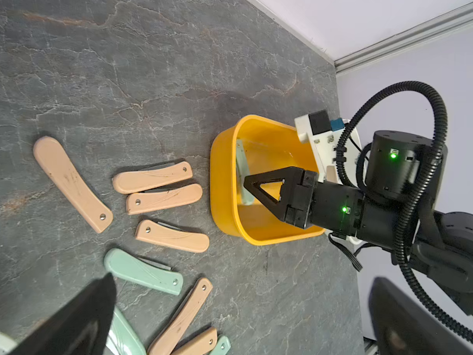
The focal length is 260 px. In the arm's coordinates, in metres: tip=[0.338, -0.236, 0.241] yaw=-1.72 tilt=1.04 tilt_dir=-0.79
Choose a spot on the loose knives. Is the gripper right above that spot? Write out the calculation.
Loose knives: at (165, 232)
Going straight down, the gripper lands at: (65, 256)
Gap right in the image: about 0.097 m
Gap up in the image: about 0.019 m
Image right, in the arm's axes = (cos(yaw), sin(yaw)) = (cos(-1.72), sin(-1.72)) = (-0.149, -0.989)
Image up, in the arm's axes = (-sin(yaw), cos(yaw)) = (0.989, -0.149)
Move = gap right * image right + gap up * image up = 0.097 * (-0.149, -0.989) + 0.019 * (0.989, -0.149) = (0.004, -0.099) m
Goal = tip + move = (0.338, -0.236) + (0.004, -0.099) = (0.342, -0.335) m
Length of the move = sqrt(0.004^2 + (-0.099)^2) = 0.099 m
Lined up (within 0.02 m)? 0.099 >= 0.02, so no
